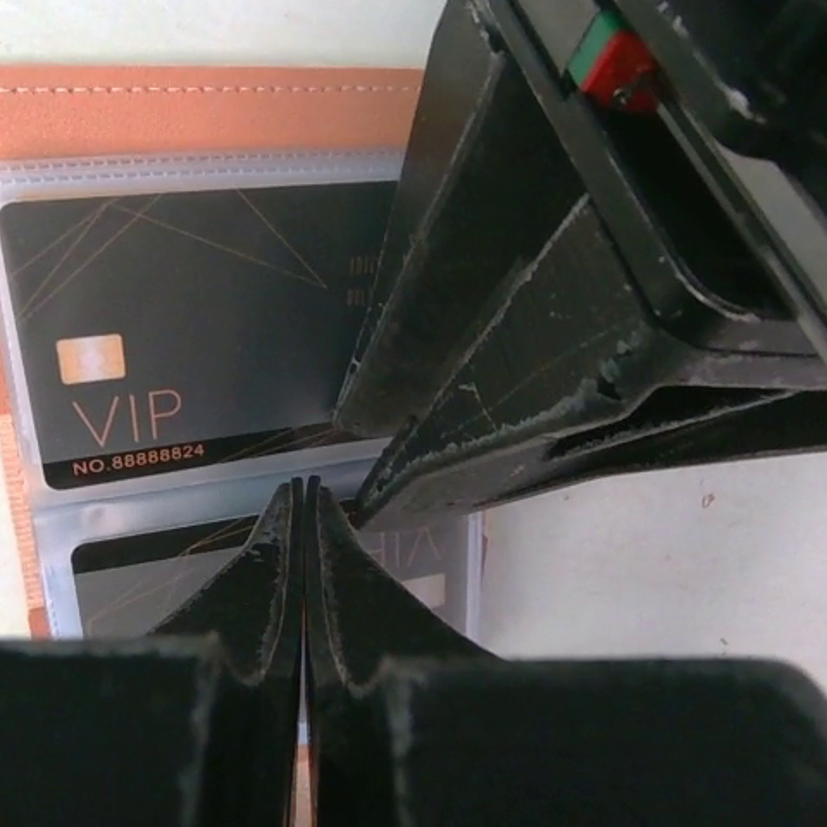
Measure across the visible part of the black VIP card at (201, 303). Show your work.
True span ≈ 5.0 cm
Endpoints: (195, 193), (211, 463)
Span in pixels = √((211 - 195)² + (463 - 193)²) = 270 px
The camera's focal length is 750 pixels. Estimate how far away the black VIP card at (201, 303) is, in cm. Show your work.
Distance = focal length · true span / span in pixels = 750 · 5.0 / 270 = 13.9 cm
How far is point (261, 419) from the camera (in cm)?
14.4
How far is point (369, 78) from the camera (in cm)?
13.1
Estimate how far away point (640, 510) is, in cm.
19.5
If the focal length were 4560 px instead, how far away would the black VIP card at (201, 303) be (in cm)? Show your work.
Distance = focal length · true span / span in pixels = 4560 · 5.0 / 270 = 84.4 cm
